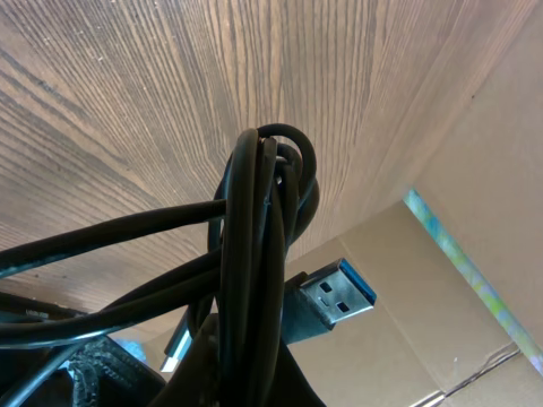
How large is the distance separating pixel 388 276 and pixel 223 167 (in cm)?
69.0

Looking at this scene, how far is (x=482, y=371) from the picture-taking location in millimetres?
870

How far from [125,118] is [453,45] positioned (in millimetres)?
403

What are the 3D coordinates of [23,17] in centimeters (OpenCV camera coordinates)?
(-13.3, -10.0, 18.7)

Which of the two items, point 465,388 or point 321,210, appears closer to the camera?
point 321,210

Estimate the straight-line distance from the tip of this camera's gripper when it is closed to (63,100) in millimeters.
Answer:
223

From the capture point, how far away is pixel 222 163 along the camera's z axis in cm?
41.2

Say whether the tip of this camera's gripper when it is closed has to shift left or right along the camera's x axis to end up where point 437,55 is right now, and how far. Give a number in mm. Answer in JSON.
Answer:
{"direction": "right", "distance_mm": 211}

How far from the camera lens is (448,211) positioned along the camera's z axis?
2.958 ft

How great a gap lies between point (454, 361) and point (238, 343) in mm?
983

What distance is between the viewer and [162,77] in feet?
0.883

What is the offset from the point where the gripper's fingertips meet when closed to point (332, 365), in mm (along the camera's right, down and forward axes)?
(151, 356, 797)

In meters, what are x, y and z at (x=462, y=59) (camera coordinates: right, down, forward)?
(0.254, -0.193, 0.506)

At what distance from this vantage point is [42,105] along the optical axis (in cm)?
23.5

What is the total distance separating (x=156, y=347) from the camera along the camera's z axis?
3.027 ft

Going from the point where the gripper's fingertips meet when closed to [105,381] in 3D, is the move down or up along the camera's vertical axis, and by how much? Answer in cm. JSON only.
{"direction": "down", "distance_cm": 6.7}

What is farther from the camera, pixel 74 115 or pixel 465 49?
pixel 465 49

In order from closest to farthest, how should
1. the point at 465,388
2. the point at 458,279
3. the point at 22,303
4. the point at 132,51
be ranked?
the point at 132,51 → the point at 22,303 → the point at 465,388 → the point at 458,279

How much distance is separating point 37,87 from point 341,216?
28.07 inches

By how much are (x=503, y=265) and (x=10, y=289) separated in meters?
0.899

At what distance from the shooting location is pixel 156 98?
0.929 feet

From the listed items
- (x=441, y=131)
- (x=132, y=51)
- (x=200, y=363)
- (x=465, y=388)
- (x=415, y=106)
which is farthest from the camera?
(x=465, y=388)

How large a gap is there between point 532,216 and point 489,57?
1.009 feet

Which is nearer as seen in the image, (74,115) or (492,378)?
(74,115)

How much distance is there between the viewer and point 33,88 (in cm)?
22.2

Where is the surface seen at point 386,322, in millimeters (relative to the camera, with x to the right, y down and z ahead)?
(281, 294, 923)

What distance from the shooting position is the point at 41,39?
0.200 meters
